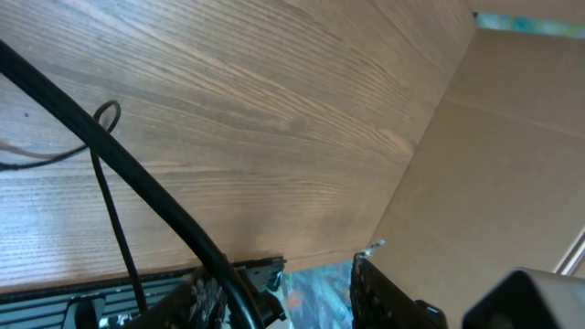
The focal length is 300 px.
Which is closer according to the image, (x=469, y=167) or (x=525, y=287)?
(x=525, y=287)

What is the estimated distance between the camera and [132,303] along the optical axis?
1.568ft

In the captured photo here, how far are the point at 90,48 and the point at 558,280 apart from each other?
412mm

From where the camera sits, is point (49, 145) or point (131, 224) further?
point (131, 224)

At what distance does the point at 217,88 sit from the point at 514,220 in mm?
785

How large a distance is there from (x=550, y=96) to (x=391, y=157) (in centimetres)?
40.4

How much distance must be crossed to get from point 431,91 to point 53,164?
2.828 feet

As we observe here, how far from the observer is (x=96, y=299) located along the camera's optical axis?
0.431 meters

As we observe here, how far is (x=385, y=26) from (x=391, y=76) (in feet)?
0.390

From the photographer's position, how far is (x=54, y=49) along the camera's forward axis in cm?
30.2

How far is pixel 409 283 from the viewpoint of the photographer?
2.969 ft

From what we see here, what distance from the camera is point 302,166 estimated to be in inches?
24.54

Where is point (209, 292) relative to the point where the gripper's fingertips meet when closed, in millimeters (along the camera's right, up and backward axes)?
(-20, 2, 21)

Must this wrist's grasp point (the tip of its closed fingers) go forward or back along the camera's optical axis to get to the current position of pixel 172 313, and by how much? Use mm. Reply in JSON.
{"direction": "back", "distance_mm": 37}

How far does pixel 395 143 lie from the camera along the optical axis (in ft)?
2.724

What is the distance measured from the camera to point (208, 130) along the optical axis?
453 millimetres

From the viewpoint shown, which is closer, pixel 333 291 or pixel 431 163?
pixel 431 163

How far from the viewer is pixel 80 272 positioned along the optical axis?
420 mm

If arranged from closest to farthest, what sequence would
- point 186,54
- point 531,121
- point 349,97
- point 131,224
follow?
1. point 186,54
2. point 131,224
3. point 349,97
4. point 531,121

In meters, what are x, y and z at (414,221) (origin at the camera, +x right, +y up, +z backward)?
(0.375, -0.175, -0.917)

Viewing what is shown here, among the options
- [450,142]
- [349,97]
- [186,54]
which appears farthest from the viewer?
[450,142]

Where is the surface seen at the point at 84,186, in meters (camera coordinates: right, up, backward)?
(-0.266, -0.028, -0.375)

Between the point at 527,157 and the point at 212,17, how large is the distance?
804mm

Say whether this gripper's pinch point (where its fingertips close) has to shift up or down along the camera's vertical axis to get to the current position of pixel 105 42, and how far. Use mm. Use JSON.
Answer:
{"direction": "up", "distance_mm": 170}

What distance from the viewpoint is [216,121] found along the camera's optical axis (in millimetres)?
454

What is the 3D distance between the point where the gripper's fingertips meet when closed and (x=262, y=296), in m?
0.444

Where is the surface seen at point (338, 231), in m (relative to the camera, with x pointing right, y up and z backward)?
(0.127, -0.188, -0.838)
